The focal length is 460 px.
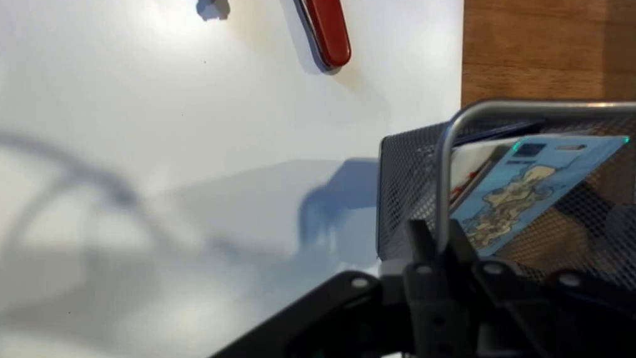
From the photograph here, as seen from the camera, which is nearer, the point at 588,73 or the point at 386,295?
the point at 386,295

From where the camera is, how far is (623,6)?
1303 mm

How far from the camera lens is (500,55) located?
1.188m

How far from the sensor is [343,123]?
0.974 feet

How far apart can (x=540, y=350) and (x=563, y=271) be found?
0.146 feet

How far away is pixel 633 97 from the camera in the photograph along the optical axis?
1.354 m

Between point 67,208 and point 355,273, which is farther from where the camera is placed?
point 67,208

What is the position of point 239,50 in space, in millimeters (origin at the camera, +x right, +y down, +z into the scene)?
(-45, -74, 273)

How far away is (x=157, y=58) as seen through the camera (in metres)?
0.259

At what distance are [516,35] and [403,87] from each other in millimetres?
1051

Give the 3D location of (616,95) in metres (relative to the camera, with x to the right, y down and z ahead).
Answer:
(0.896, -0.252, 1.331)

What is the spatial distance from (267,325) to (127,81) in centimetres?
19.6

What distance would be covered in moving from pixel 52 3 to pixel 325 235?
7.62 inches

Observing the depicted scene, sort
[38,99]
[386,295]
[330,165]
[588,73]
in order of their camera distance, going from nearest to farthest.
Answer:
[386,295]
[38,99]
[330,165]
[588,73]

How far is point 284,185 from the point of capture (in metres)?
0.288

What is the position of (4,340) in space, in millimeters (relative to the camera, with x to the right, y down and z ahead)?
(-163, 85, 248)

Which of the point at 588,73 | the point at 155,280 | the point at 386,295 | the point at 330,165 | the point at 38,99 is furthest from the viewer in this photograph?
the point at 588,73

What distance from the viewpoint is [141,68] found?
25.7 centimetres

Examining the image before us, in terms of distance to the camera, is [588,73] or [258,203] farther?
[588,73]

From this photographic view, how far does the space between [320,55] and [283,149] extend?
61 mm

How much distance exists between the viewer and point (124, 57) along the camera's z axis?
0.254 m

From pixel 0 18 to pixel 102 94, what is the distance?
54 mm

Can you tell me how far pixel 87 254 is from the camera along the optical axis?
25.7 cm
